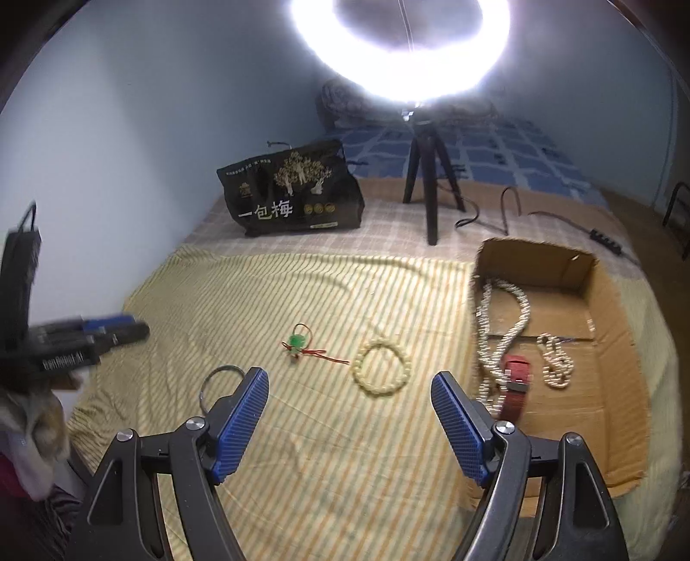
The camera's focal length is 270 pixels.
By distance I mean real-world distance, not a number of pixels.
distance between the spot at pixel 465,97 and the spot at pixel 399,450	112.2 centimeters
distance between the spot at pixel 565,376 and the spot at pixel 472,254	20.6 centimeters
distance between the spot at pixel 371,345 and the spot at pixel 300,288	13.4 centimeters
